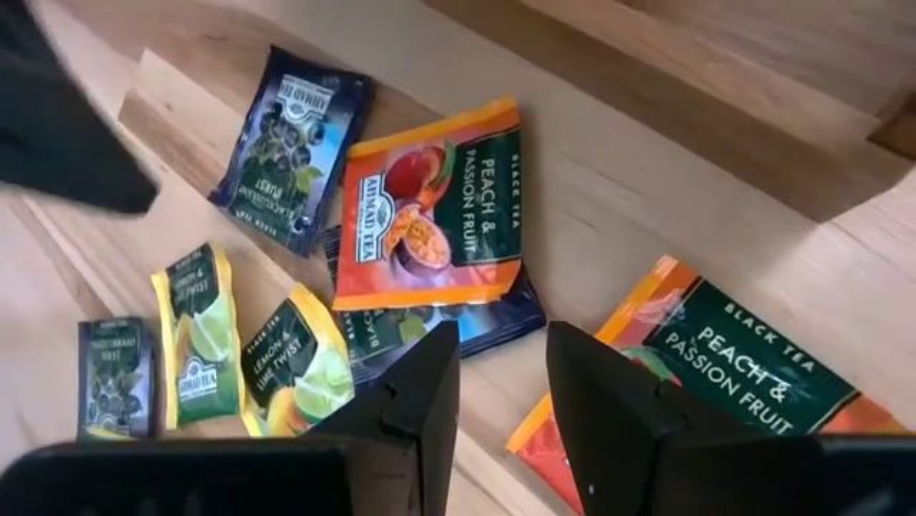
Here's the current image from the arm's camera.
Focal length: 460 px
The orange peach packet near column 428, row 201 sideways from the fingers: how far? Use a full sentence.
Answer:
Lining my fingers up with the orange peach packet near column 428, row 201 takes a sideways move of 24 millimeters to the left.
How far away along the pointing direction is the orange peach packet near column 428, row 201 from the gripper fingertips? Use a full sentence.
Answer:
The approach depth from the fingertips to the orange peach packet near column 428, row 201 is about 59 millimeters.
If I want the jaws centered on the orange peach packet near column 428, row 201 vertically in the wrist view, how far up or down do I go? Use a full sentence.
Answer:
In end-effector coordinates, the vertical delta from the gripper's pointing axis to the orange peach packet near column 428, row 201 is 19 millimeters up.
